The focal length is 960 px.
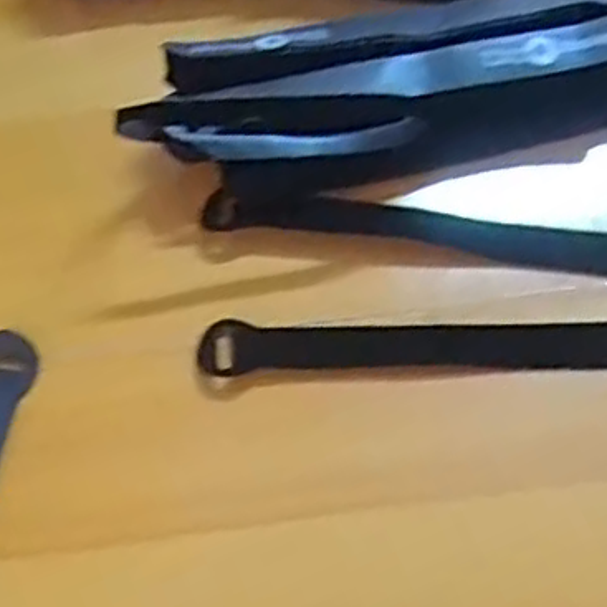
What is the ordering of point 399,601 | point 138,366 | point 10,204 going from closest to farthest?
point 399,601
point 138,366
point 10,204

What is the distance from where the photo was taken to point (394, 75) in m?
0.40

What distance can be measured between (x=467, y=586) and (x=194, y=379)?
0.13 m

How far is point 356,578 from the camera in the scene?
347 mm

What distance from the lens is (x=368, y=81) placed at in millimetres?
400

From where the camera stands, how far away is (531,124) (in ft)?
1.47

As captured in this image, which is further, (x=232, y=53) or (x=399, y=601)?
(x=232, y=53)

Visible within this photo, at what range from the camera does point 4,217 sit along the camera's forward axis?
0.45 meters

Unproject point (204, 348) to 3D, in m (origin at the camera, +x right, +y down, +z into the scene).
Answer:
(-0.039, 0.018, 0.378)

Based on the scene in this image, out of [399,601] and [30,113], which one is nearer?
[399,601]

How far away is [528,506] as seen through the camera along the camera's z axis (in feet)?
1.21

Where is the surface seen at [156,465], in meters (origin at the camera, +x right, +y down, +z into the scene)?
(-0.057, 0.063, 0.365)

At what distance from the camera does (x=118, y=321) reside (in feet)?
1.26

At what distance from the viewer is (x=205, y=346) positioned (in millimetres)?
378

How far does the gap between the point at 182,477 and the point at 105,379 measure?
0.163 feet

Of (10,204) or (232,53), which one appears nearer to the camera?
(232,53)

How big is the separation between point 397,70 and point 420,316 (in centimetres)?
10.1

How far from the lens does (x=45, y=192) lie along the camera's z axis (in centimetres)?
45.5

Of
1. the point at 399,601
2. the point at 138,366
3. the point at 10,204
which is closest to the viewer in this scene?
the point at 399,601

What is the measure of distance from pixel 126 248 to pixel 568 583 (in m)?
0.22

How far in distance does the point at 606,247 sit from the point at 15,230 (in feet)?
0.86

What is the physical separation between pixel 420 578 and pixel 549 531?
2.22 inches

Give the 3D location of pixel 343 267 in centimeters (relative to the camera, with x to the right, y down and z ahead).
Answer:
(1.6, -1.4, 39.5)
